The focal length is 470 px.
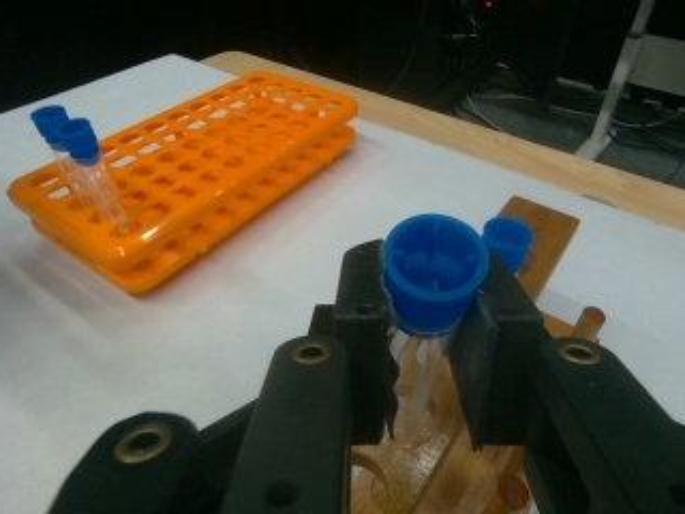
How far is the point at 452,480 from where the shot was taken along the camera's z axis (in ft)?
0.651

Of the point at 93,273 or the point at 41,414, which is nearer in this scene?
the point at 41,414

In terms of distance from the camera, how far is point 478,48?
72.06 inches

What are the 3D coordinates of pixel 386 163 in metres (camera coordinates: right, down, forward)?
(0.040, -0.083, 0.414)

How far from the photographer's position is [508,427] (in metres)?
0.078

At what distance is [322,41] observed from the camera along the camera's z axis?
1.559 meters

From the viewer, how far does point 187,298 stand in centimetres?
30.4

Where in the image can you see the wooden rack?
(540,230)

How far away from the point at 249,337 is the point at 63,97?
426 millimetres

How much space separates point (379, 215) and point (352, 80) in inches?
53.71

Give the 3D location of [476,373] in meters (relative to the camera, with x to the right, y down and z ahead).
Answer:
(0.023, 0.020, 0.078)

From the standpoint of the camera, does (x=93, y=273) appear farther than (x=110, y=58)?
No

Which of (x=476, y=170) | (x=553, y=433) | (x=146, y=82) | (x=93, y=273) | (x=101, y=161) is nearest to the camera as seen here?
(x=553, y=433)

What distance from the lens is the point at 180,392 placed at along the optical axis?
254 millimetres

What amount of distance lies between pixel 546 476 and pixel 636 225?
34.1 cm

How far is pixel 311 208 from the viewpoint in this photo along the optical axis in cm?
37.0

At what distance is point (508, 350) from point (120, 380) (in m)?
0.245

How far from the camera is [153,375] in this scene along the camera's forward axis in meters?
0.263
